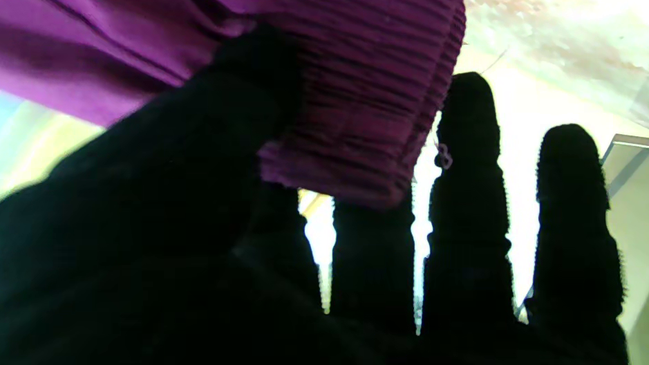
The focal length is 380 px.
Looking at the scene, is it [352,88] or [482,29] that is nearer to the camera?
[352,88]

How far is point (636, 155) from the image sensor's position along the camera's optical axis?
36.3cm

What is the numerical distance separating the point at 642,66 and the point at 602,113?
130 millimetres

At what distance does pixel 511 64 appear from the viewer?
0.38 metres

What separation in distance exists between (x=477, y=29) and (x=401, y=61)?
1.005ft

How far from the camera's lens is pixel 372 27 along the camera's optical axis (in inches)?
3.91

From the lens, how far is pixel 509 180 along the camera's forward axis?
42.8cm

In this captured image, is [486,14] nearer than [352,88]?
No

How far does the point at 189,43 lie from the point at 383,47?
5.8 centimetres

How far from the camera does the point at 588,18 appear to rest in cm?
23.6

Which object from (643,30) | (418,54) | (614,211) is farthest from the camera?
(614,211)

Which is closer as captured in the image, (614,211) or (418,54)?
(418,54)

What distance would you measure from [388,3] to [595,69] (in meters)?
0.29

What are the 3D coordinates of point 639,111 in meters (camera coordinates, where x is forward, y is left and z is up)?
(0.316, -0.294, 0.065)

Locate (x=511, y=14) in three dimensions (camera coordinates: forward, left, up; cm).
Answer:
(28.8, -15.4, 13.9)

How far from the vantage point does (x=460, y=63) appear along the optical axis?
0.44 metres

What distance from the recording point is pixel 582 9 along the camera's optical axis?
0.23 meters

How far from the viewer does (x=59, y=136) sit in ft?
1.86

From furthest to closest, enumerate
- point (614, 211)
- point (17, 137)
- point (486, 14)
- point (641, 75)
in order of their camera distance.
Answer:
point (17, 137) > point (614, 211) > point (486, 14) > point (641, 75)

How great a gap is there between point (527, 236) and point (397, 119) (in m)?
0.40

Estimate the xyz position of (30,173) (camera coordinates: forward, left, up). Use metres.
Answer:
(0.570, 0.406, 0.015)

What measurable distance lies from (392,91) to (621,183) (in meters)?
0.41

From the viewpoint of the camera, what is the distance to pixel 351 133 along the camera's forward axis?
4.14 inches
